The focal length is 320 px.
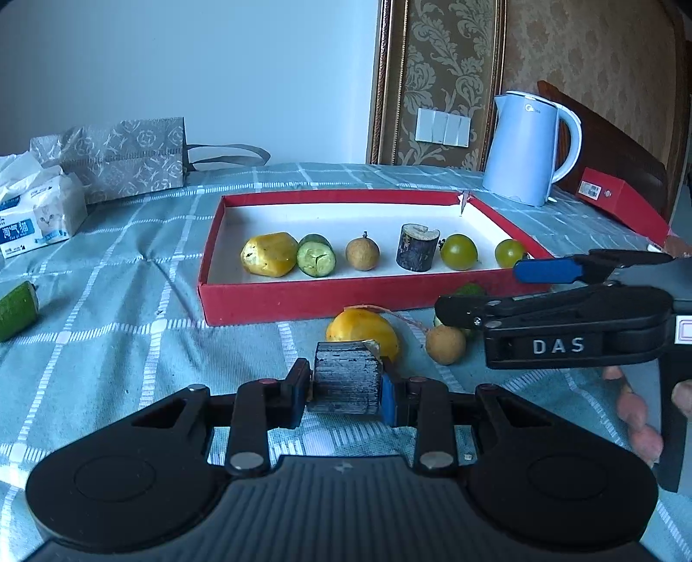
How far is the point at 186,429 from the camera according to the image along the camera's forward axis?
0.068m

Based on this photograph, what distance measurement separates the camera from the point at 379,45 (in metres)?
0.598

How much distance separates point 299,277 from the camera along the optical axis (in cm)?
26.4

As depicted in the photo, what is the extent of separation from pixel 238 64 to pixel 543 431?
0.813m

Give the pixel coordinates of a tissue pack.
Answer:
[35, 216]

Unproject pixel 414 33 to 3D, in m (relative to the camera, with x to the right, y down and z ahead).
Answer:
(0.176, -0.631, 0.602)

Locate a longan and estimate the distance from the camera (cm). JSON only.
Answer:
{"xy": [446, 345], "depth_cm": 18.6}

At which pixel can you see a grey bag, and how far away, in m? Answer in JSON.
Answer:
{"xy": [126, 156], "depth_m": 0.396}

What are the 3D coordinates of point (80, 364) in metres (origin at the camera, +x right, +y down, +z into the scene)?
(-0.176, 0.052, 0.160)

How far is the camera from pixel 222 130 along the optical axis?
66.1 cm

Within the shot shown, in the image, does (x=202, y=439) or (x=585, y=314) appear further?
(x=585, y=314)

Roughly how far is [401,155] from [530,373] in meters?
0.714

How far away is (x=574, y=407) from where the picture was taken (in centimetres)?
16.1

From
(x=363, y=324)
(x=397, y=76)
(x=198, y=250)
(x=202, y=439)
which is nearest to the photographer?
(x=202, y=439)

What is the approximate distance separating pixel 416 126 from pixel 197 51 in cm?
57.6

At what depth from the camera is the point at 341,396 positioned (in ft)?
0.428

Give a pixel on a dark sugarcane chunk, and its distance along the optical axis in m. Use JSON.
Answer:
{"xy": [346, 381], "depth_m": 0.131}

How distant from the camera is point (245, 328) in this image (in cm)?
21.2

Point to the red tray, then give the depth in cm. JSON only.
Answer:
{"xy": [303, 298], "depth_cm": 21.0}

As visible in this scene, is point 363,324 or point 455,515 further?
point 363,324

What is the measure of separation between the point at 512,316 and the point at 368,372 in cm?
7.0

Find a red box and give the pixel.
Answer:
[623, 199]

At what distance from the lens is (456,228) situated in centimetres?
38.5
